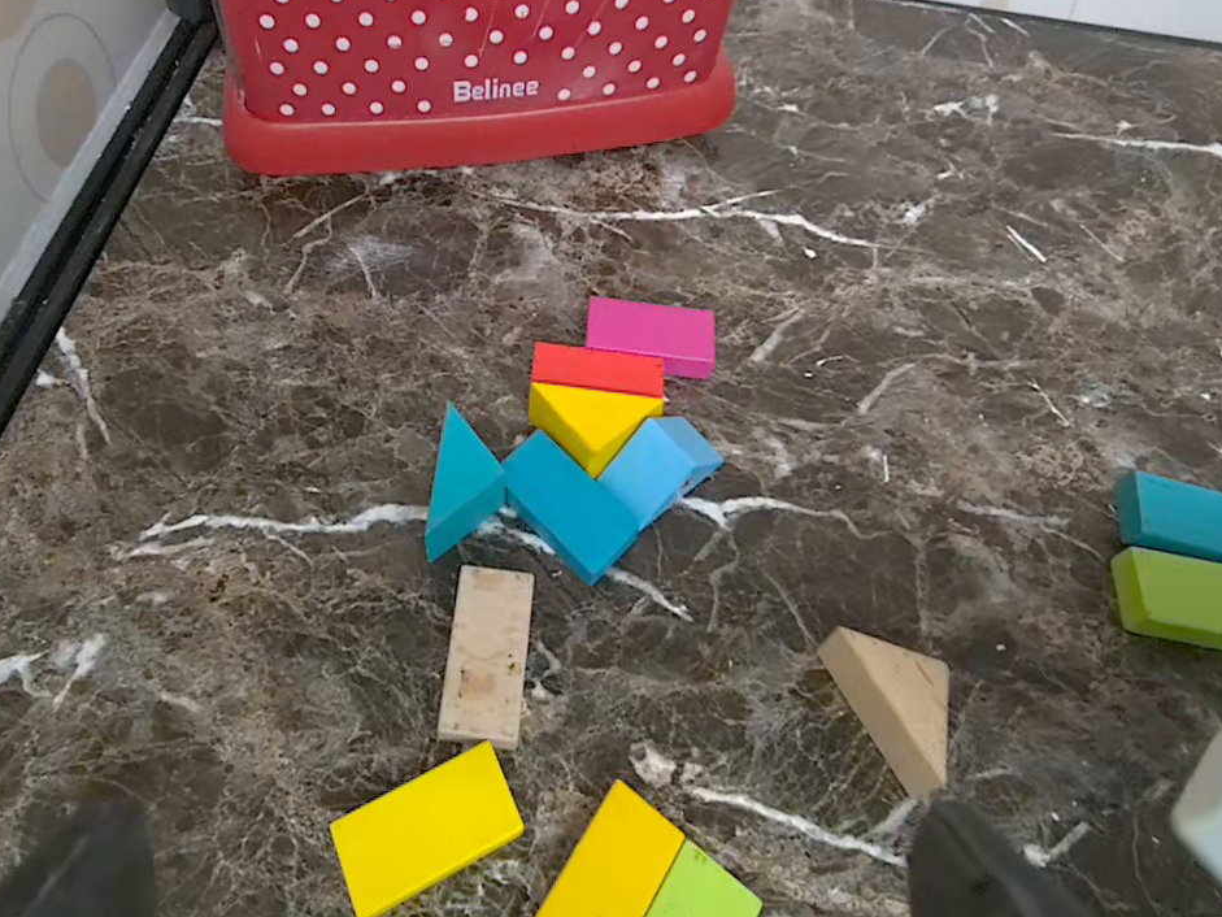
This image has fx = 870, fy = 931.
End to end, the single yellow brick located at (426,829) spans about 60 mm.
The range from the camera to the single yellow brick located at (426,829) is 297 mm.
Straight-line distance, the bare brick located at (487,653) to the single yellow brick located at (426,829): 59 mm.
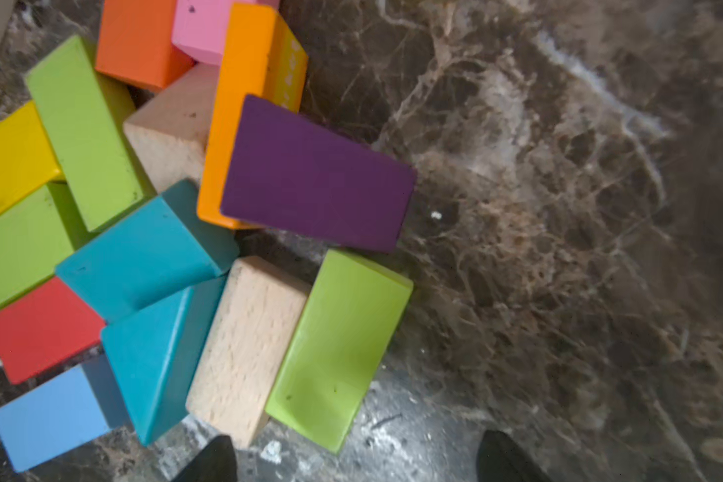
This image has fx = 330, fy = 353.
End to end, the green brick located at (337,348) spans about 62 mm.
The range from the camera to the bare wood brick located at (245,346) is 120 mm.
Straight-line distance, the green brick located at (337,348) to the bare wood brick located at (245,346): 35 mm.
